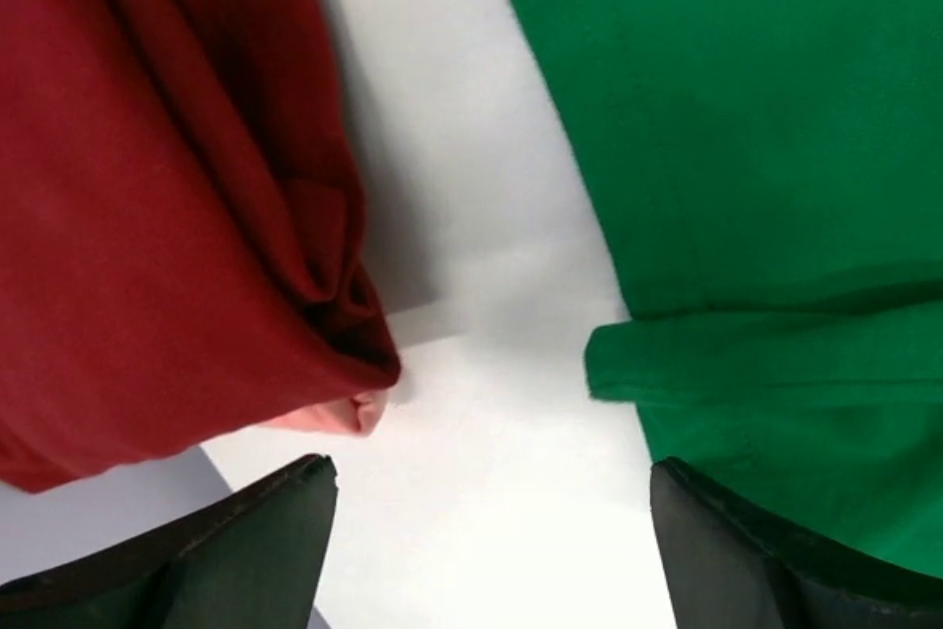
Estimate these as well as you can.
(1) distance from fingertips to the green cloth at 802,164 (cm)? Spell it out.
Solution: nine centimetres
